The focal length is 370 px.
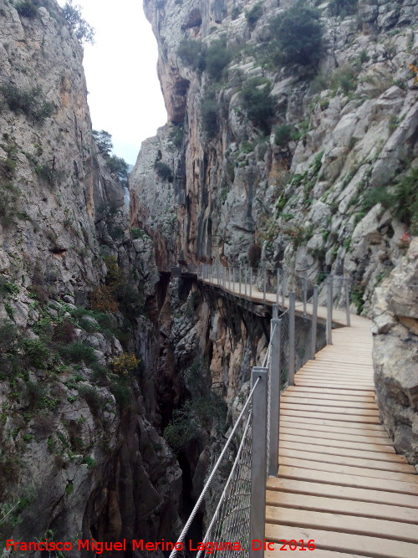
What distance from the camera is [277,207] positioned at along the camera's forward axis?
61.6 feet

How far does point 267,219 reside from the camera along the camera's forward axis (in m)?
20.0

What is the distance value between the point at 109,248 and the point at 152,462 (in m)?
12.6

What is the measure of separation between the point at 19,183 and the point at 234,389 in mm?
12082

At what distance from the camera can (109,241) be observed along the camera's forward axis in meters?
23.0

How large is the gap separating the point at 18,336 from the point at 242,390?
7.18 meters

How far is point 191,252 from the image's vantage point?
35781mm

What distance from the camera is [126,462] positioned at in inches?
464

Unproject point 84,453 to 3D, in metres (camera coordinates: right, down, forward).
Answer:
(-2.88, 4.05, 8.47)

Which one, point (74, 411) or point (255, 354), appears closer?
point (74, 411)

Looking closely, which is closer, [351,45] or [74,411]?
[74,411]

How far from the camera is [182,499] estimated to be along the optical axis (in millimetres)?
18812

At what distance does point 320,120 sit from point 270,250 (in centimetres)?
712

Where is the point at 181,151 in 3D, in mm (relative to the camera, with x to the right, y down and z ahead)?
(-3119, -14586, 41969)

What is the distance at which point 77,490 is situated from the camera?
7.88 m

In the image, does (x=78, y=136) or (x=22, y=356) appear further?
(x=78, y=136)

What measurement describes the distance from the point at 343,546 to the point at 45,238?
13.2 m

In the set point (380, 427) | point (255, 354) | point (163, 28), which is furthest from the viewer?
point (163, 28)

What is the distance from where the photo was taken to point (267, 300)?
12.0m

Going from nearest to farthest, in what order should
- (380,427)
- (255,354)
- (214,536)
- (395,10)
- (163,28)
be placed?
(214,536) < (380,427) < (255,354) < (395,10) < (163,28)

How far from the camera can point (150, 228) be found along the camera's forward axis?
143 feet

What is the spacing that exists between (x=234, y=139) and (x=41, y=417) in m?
23.1

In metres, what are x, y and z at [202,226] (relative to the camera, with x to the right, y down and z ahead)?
(-0.53, -4.46, 30.94)
